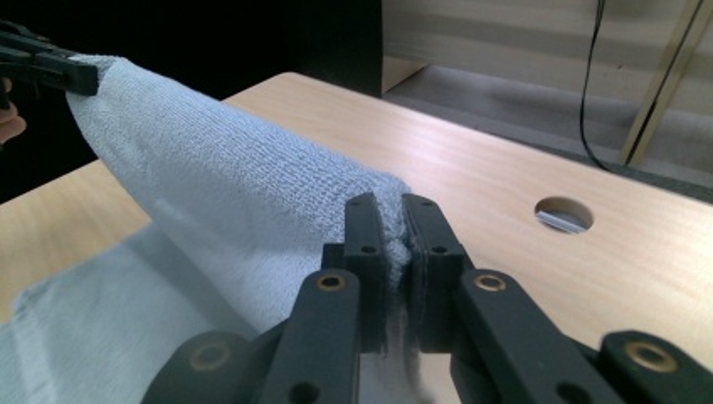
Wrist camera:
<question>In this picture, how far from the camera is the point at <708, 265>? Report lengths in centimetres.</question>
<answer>It's roughly 28.1 cm from the lens.</answer>
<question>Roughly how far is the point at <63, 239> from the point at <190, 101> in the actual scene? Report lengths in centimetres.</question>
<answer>That's roughly 32.0 cm.</answer>
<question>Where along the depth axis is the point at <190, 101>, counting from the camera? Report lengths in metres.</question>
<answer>Around 0.216 m.</answer>
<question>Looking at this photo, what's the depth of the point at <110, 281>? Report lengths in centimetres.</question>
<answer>35.0 cm or so.</answer>
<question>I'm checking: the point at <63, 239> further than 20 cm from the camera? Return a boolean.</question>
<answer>True</answer>
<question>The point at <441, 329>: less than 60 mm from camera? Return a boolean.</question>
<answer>False</answer>
